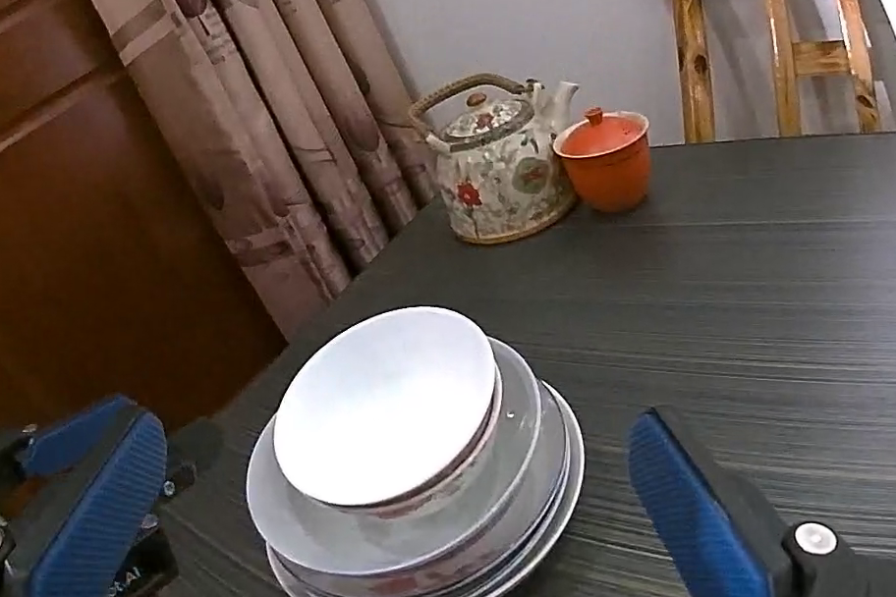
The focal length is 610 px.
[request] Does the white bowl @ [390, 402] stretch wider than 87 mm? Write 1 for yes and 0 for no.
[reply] 1
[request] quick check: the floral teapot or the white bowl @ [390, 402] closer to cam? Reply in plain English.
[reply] The closer one is the white bowl.
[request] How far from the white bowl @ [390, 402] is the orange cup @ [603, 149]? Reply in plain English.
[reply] I get 310 mm.
